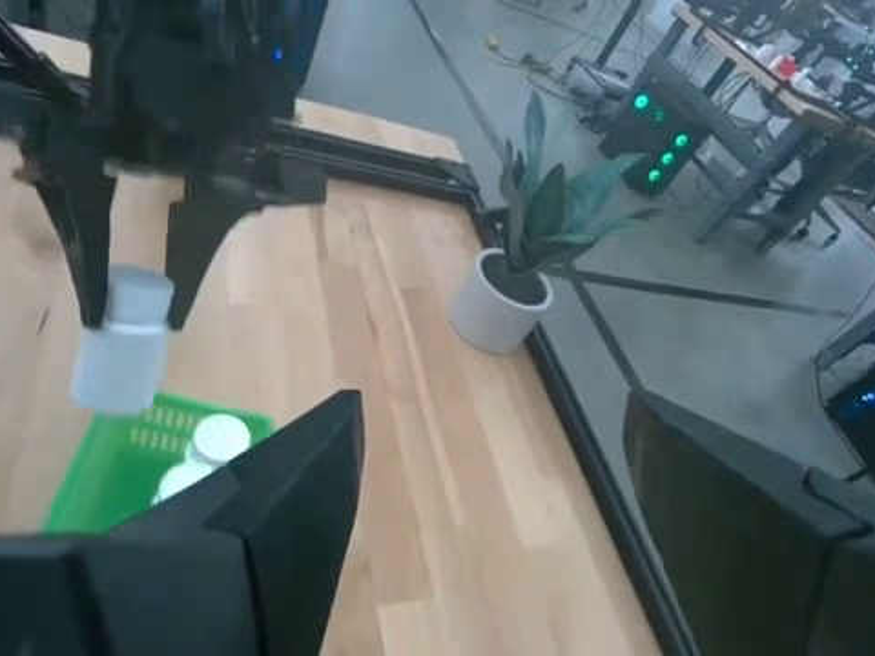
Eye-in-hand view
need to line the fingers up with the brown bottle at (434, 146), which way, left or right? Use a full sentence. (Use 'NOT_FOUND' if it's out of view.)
NOT_FOUND
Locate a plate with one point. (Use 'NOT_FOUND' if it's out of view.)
NOT_FOUND
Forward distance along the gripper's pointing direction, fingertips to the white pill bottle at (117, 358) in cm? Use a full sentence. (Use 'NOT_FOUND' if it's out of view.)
Along the gripper's pointing direction, the white pill bottle at (117, 358) lies ahead of the fingertips by 17.1 centimetres.
